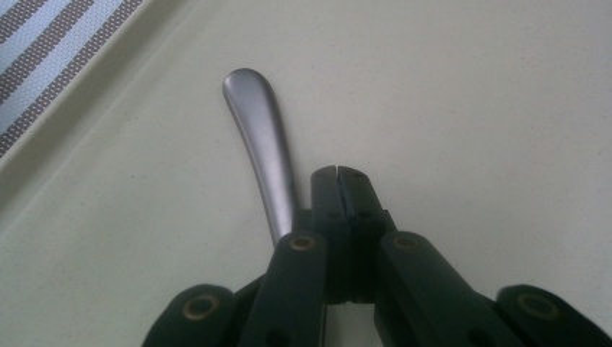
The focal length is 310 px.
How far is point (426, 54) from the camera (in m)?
0.136
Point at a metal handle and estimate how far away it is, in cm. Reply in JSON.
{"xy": [261, 145], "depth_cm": 12.0}
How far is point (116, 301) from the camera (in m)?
0.107
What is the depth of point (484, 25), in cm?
14.1
